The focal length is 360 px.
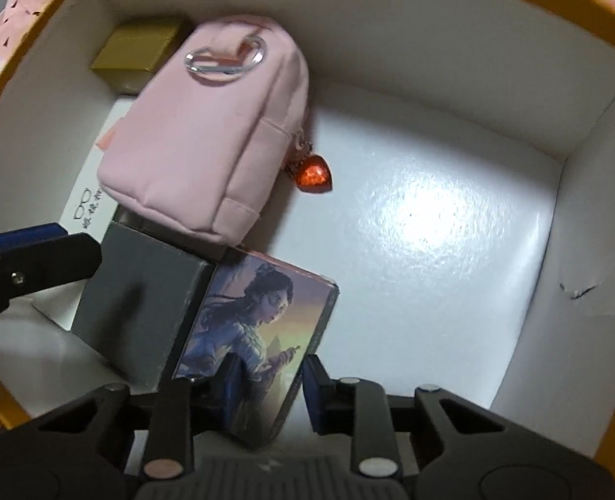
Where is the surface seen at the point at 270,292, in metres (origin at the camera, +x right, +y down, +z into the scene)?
(-0.016, 0.019, 0.164)

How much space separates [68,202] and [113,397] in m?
0.184

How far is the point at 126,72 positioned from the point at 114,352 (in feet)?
0.535

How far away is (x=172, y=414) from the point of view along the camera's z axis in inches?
2.81

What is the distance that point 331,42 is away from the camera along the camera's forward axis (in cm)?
17.1

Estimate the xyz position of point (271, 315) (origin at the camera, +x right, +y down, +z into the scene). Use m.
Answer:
(-0.016, 0.029, 0.162)

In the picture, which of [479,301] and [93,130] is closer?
[479,301]

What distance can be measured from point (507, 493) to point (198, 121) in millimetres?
172

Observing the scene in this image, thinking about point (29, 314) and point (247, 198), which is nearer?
point (247, 198)

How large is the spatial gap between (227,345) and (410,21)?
0.170 metres

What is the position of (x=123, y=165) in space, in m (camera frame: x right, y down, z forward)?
(-0.089, -0.043, 0.161)

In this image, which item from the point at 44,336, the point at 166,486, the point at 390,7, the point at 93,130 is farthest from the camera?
the point at 93,130

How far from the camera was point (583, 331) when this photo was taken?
10.1 centimetres

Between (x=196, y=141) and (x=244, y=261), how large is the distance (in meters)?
0.060

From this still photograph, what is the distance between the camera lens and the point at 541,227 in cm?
16.7

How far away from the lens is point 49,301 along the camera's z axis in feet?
0.623

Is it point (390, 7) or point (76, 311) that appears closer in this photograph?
point (390, 7)

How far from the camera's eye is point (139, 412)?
0.078m

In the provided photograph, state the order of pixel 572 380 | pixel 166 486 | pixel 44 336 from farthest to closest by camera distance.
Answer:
pixel 44 336
pixel 572 380
pixel 166 486

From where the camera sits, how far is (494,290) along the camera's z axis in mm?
168

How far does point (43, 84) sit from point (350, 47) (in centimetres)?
17.8

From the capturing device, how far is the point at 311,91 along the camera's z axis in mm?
206

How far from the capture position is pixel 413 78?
0.174 m
